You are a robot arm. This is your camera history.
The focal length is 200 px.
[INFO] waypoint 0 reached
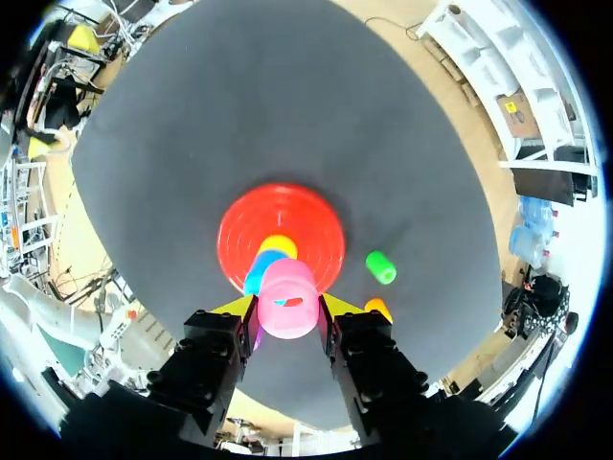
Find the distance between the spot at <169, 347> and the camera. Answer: 447 mm
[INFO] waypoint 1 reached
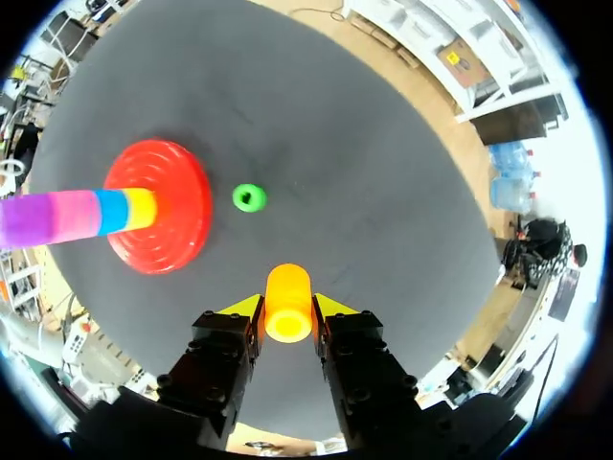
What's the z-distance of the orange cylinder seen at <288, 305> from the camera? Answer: 100 mm
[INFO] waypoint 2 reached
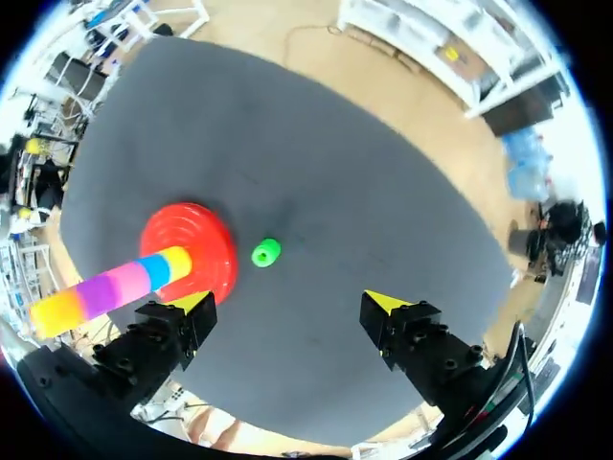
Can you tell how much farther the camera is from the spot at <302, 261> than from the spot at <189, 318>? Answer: 204 mm
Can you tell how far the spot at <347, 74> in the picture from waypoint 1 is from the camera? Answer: 210 mm
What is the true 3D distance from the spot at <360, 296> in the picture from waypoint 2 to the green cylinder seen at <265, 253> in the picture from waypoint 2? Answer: 156 mm
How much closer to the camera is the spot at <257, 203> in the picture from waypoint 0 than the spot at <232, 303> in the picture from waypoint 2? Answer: 41 mm
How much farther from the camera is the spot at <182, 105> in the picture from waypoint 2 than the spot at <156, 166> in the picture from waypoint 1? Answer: 83 mm
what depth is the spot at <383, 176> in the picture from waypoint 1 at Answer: 234 mm
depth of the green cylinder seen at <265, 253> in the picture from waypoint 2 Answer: 224 mm
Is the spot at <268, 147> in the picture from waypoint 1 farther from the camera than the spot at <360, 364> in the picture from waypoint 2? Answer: nope
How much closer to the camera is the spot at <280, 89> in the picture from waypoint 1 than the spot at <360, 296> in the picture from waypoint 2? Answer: 64 mm
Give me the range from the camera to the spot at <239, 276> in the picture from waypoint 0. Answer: 263 mm
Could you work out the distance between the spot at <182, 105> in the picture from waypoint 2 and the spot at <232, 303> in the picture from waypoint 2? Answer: 345 mm
